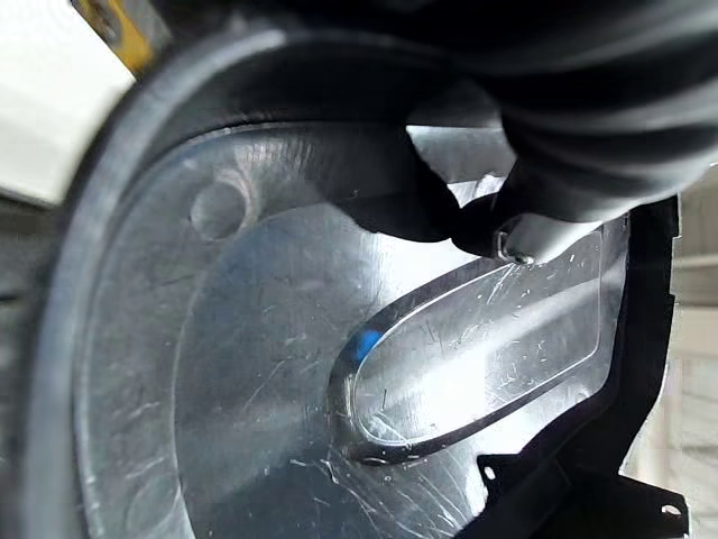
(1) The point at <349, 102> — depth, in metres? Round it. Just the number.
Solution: 0.07
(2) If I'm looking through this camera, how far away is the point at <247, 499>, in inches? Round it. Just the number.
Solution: 3
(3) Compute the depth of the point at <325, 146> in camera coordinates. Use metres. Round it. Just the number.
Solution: 0.08
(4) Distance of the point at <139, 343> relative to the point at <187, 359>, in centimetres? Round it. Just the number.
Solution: 1
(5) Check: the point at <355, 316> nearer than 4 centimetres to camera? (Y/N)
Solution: N
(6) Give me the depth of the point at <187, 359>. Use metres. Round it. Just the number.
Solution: 0.07
